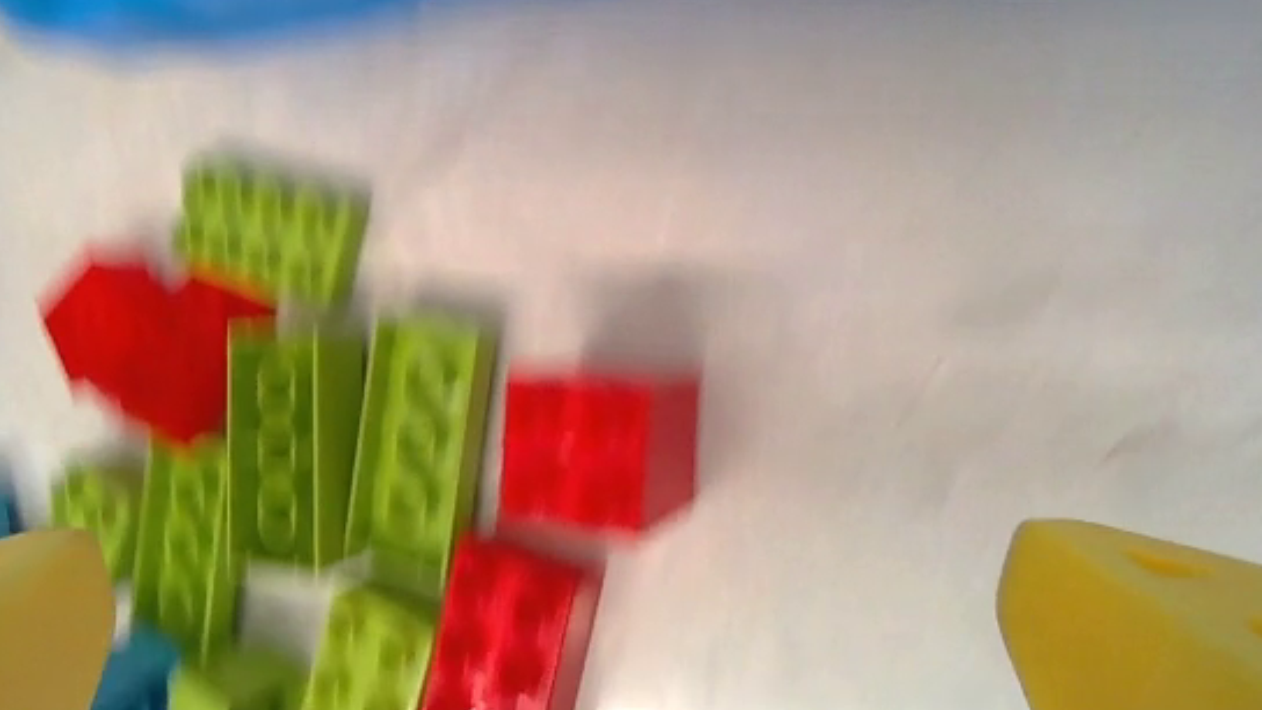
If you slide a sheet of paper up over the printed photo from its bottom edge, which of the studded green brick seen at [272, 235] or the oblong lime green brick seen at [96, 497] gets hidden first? the oblong lime green brick
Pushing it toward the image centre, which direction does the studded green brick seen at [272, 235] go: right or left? right
